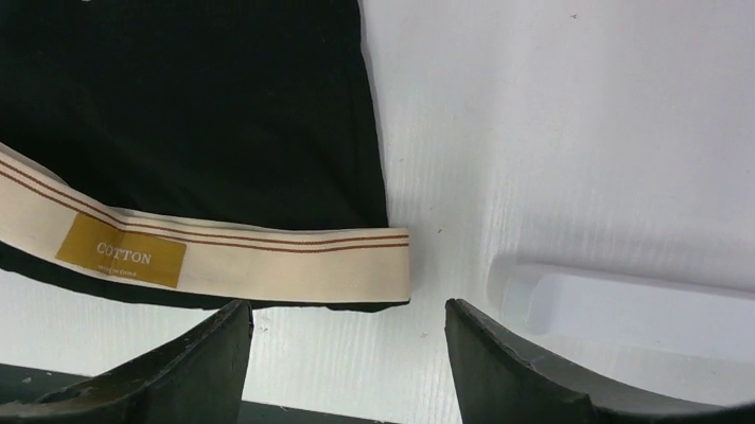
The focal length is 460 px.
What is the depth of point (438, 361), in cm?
23.7
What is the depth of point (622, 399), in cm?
6.9
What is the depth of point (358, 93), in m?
0.211
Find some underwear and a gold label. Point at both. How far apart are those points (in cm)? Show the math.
Underwear: at (142, 159), depth ≈ 23.3 cm
Gold label: at (117, 253), depth ≈ 21.9 cm
Gap across the image ≈ 4.9 cm
Depth gap = 23.3 - 21.9 = 1.4 cm
Total distance = √(gap across the image² + depth gap²) = √(4.9² + 1.4²) = 5.1 cm
